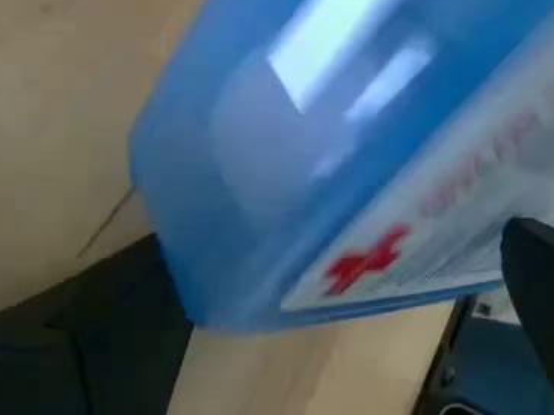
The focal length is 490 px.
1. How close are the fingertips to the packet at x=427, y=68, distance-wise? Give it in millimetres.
It's 56 mm.
